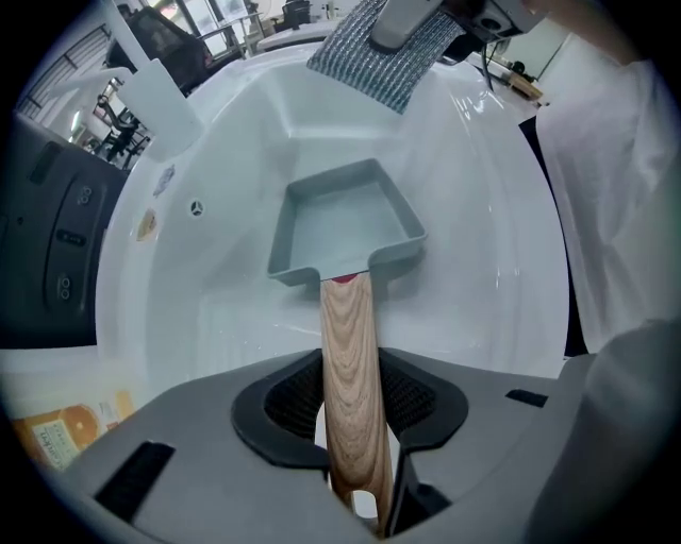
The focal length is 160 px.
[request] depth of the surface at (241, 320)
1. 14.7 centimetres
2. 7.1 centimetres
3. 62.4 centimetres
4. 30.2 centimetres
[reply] 1
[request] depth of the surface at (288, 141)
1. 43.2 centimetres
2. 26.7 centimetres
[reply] 2
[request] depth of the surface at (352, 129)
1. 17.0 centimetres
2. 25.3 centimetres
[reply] 2
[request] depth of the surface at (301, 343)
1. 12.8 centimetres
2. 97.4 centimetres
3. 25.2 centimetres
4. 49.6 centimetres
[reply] 1
